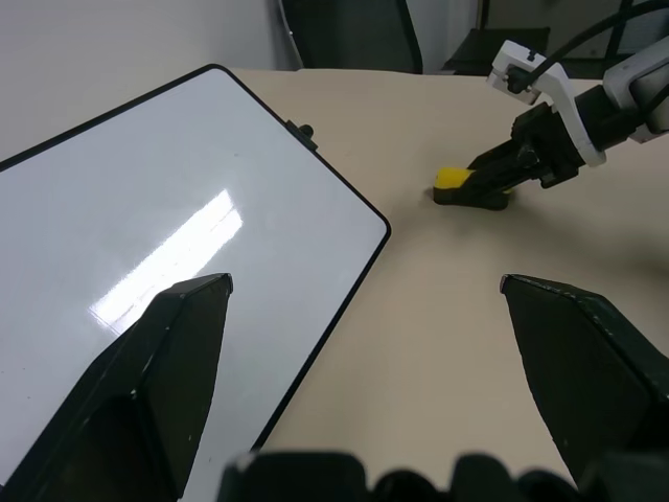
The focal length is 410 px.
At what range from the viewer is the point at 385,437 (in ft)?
0.745

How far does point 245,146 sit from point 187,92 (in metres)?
0.053

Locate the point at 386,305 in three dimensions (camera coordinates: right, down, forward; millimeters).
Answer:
(36, 38, 298)

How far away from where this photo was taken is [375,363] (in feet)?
0.863

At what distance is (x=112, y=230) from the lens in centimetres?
22.6

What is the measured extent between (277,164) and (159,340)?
25.7cm

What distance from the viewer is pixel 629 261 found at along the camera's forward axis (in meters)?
0.309

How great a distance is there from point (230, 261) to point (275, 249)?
34mm

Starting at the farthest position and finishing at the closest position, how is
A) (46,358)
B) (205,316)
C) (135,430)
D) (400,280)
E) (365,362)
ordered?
(400,280) > (365,362) > (46,358) > (205,316) > (135,430)

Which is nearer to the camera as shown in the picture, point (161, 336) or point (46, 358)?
point (161, 336)

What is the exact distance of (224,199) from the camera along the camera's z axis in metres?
0.272

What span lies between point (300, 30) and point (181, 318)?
948 mm

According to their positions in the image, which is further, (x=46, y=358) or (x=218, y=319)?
(x=46, y=358)

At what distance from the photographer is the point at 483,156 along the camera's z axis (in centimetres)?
38.8

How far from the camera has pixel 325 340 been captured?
0.270 metres

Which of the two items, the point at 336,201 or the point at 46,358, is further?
the point at 336,201

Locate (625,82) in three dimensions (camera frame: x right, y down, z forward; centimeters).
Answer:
(19.5, -11.5, 27.6)

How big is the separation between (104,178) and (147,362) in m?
0.210

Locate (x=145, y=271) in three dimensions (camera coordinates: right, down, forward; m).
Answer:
(-0.104, 0.010, 0.227)

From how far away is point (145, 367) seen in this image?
2.41 inches

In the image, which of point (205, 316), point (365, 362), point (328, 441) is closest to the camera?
point (205, 316)

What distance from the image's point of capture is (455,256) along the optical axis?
0.331m

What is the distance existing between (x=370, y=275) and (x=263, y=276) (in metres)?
0.092
